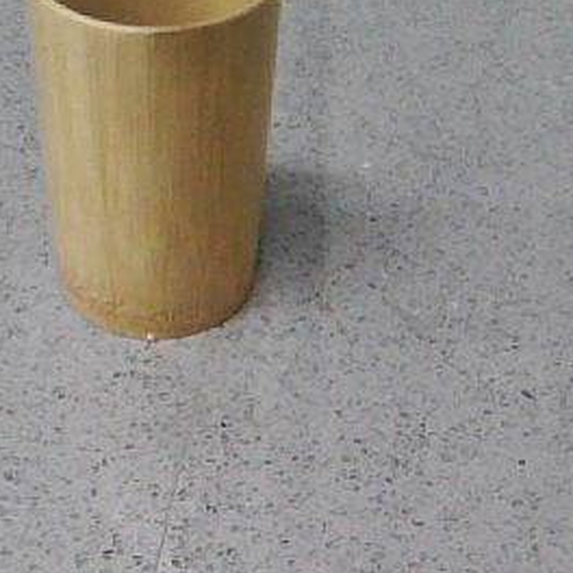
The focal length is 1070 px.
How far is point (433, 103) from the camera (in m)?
0.53
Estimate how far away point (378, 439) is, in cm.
38.6
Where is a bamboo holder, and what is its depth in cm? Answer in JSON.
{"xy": [166, 100], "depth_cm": 32.5}
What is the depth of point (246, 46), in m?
0.33
